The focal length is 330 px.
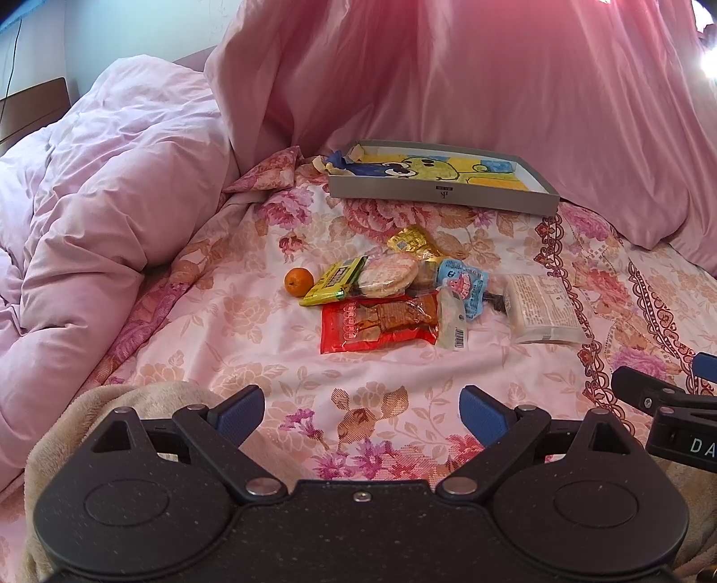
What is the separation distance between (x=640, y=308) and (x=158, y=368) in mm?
651

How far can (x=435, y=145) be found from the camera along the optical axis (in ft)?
2.019

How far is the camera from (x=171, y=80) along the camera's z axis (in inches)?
20.79

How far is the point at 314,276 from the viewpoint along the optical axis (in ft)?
1.427

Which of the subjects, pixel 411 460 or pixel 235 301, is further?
pixel 235 301

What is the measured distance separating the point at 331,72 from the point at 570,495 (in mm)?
670

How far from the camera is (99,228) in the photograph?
0.962ft

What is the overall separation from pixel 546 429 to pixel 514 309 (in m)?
0.302

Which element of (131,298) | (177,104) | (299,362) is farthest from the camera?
(177,104)

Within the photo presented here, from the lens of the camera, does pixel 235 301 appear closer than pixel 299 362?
No

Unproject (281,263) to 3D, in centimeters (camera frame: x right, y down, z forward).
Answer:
(-11.7, -6.7, 47.5)

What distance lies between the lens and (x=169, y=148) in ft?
1.287

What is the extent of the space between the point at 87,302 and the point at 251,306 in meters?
0.207

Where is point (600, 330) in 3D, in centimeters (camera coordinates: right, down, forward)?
(31.0, 2.7, 35.5)

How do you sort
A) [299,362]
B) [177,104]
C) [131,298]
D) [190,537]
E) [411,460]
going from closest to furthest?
[190,537] < [411,460] < [299,362] < [131,298] < [177,104]

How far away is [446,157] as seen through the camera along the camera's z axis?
0.623 m

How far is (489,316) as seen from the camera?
38.6cm

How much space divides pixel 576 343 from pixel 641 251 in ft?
1.251

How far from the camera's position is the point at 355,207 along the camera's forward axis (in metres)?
0.495

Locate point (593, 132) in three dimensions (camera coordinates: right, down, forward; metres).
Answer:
(0.519, -0.397, 0.539)

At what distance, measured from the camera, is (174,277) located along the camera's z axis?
1.351 ft

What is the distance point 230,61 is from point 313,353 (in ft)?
1.549

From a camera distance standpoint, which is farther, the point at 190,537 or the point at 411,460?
the point at 411,460
